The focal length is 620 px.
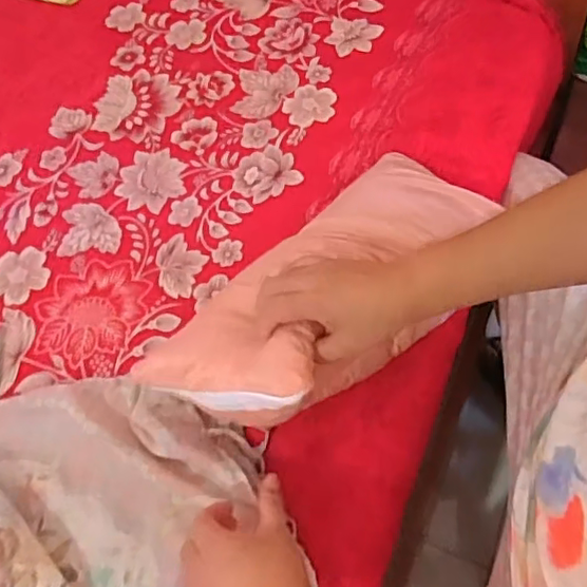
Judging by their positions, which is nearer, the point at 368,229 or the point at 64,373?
the point at 368,229

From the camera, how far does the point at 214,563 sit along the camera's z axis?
1.737 ft

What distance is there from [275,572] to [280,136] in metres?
0.49

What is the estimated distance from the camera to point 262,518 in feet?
1.84

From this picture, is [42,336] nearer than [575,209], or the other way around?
[575,209]

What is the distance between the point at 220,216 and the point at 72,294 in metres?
0.18

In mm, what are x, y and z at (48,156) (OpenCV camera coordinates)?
(-317, -190, 846)

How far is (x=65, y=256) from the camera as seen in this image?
31.32 inches

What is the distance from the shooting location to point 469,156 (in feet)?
2.37

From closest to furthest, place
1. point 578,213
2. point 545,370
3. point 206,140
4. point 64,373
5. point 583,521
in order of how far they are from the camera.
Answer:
point 583,521
point 578,213
point 545,370
point 64,373
point 206,140

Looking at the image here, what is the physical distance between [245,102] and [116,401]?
15.74 inches

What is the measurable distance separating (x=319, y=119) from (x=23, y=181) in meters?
0.39

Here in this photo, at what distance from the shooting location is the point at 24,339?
758mm

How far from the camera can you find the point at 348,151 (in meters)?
0.77

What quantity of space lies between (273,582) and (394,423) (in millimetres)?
189

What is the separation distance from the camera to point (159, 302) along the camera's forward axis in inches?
29.49

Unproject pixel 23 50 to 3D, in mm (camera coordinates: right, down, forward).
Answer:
(-408, -380, 953)

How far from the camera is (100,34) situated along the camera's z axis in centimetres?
92.6

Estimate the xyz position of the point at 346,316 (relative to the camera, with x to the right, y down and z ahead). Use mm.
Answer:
(46, 13, 510)

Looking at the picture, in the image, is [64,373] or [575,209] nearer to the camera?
[575,209]

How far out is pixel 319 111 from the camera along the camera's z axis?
79.8 cm

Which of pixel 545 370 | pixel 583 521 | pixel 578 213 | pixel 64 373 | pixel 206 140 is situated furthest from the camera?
pixel 206 140

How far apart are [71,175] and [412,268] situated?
0.53 metres
